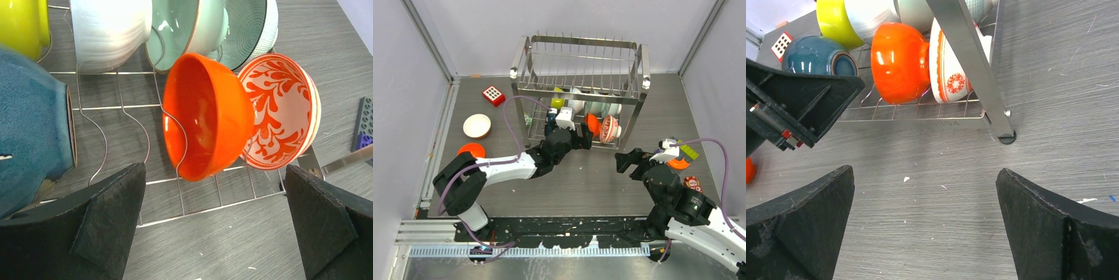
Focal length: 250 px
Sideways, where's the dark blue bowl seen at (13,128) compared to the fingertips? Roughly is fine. 10cm to the left
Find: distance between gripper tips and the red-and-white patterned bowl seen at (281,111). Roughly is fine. 17cm
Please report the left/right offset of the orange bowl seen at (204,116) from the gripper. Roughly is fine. 1cm to the left
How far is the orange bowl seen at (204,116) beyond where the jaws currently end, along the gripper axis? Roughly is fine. 9cm
